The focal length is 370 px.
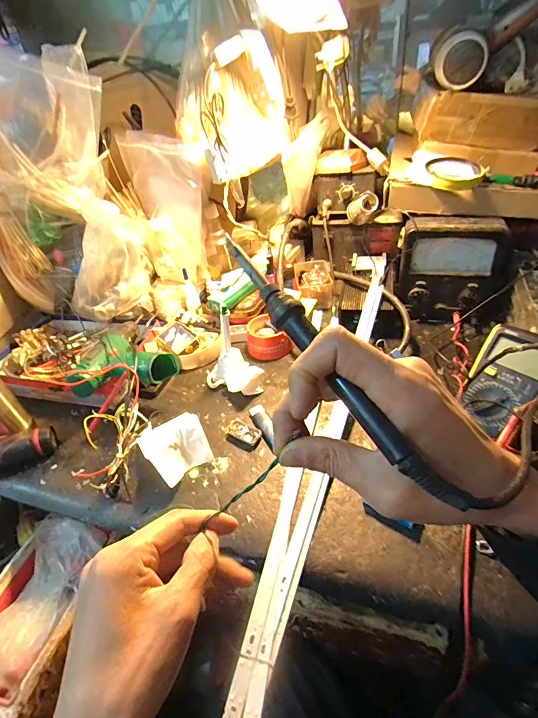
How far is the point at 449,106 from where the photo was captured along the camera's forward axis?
24.41 inches

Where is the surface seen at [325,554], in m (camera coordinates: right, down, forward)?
(0.062, 0.215, 0.410)

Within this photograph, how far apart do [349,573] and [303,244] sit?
0.678 meters

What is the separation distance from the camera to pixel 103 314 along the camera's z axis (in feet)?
2.354

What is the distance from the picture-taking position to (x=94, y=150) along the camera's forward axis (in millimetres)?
660

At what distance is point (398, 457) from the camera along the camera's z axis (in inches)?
7.11

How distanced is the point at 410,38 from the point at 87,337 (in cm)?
206.6

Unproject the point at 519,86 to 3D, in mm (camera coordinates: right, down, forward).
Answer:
(415, -452, 619)

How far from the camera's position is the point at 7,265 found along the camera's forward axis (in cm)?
76.2

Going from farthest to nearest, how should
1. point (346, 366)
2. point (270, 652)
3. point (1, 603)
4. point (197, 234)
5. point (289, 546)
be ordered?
point (197, 234)
point (1, 603)
point (289, 546)
point (270, 652)
point (346, 366)

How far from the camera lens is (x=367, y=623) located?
423mm

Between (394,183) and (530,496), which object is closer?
(530,496)

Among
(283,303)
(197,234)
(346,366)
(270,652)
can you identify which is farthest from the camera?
(197,234)

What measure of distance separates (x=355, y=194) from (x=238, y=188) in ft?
0.836

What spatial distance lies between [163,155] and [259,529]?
0.646m

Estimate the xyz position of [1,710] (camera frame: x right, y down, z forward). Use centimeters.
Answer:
(-27.8, 36.6, 38.8)

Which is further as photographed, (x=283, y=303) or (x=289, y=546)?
(x=289, y=546)

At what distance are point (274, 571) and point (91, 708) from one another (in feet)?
0.782

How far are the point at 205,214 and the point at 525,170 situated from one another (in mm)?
595

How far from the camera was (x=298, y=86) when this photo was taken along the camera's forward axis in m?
0.851

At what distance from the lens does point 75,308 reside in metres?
0.730

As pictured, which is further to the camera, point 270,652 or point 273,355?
point 273,355

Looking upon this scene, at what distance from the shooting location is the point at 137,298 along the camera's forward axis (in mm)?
748
